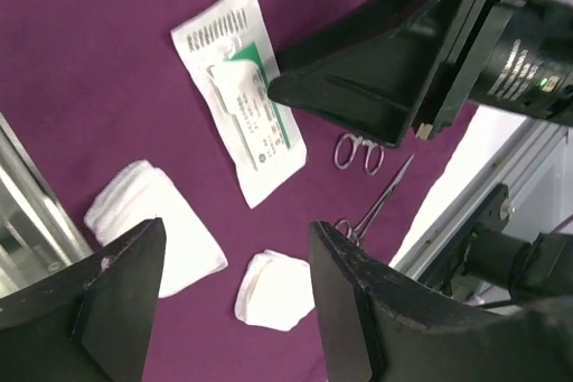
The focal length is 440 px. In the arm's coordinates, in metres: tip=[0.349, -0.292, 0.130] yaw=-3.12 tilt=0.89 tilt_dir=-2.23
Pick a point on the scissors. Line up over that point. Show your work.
Scissors: at (340, 164)
Spot straight below the gripper: (115, 170)
Gap right in the image ≈ 0.186 m
Gap up in the image ≈ -0.023 m
Image right, in the arm's axes = (cos(yaw), sin(yaw)) = (cos(-3.12), sin(-3.12)) = (-1.000, -0.022)
Image up, in the arm's axes = (-sin(yaw), cos(yaw)) = (0.022, -1.000)
Move = gap right · image right + gap up · image up = 0.186 · (-1.000, -0.022) + (-0.023) · (0.022, -1.000) = (-0.187, 0.019) m
New position = tip + move = (0.349, -0.292) + (-0.187, 0.019) = (0.162, -0.273) m
Distance to move = √((-0.187)² + 0.019²) = 0.188 m
Lined up before moving (within 0.02 m)? 0.188 ≥ 0.02, so no
